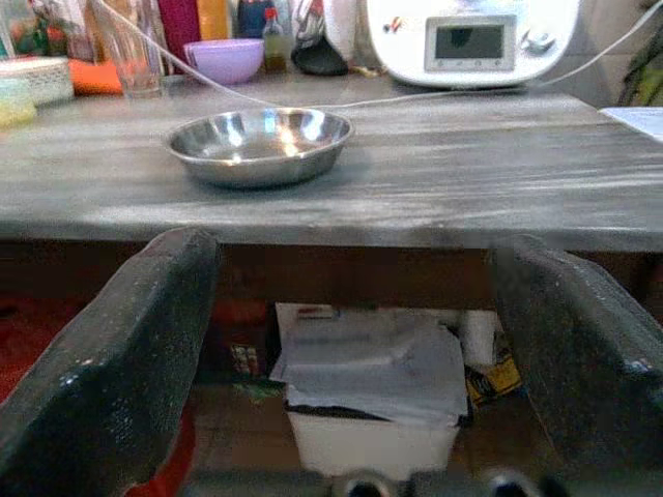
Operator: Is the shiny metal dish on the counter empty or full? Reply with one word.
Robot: Empty
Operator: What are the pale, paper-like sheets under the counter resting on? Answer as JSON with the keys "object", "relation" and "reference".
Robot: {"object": "pale sheets", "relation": "on", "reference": "white container"}
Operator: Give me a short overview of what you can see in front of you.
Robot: A grey streaked counter holds a shiny metal dish, with a purple bowl, a clear glass, bottles and a white appliance with a dark display towards the back. Below the counter is a white container with pale sheets over its top, along with some red items. Two dark gripper fingers reach in from the left and right.
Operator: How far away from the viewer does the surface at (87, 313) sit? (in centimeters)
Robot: 6.5
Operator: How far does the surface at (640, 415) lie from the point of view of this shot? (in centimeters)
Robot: 5.8
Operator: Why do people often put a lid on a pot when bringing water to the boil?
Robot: To trap heat so it boils faster
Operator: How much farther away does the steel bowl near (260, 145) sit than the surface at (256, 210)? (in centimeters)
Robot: 9.8
